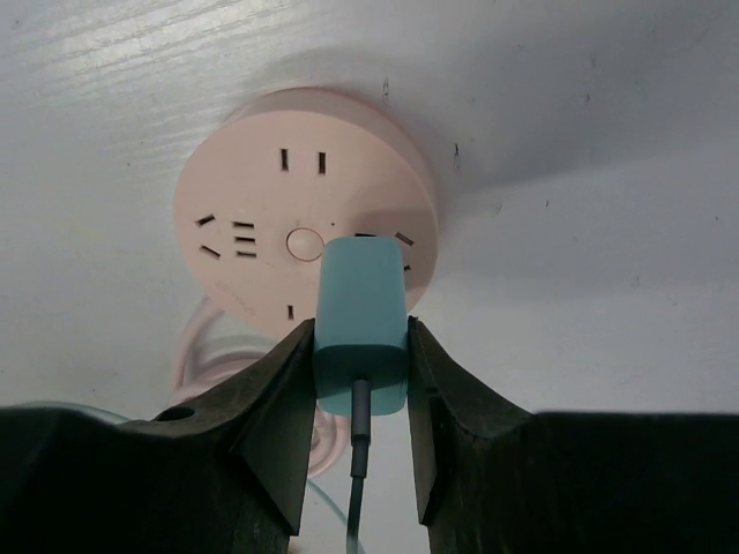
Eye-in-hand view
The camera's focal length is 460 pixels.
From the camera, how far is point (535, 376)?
Roughly 9.4 in from the viewpoint.
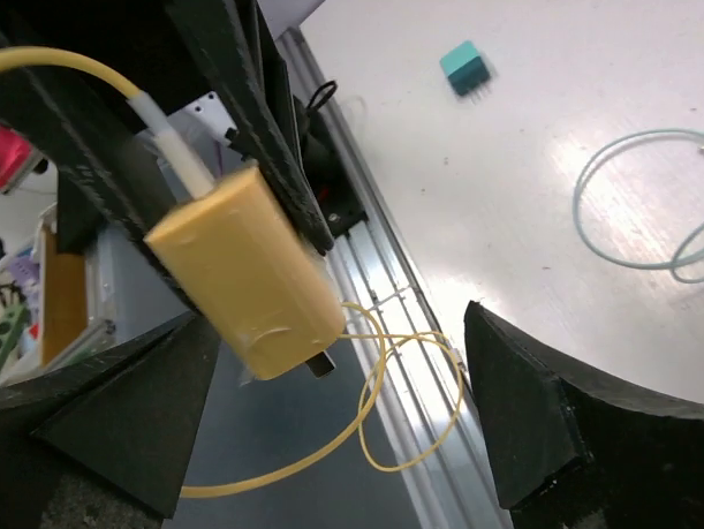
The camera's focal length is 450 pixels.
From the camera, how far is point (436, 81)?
Roughly 21.2 in from the viewpoint.
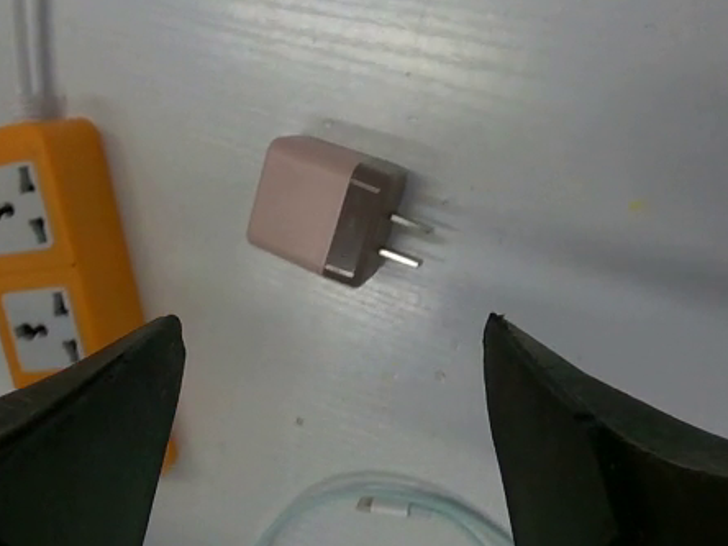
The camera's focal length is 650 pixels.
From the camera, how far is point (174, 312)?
Roughly 10.7 in from the viewpoint.
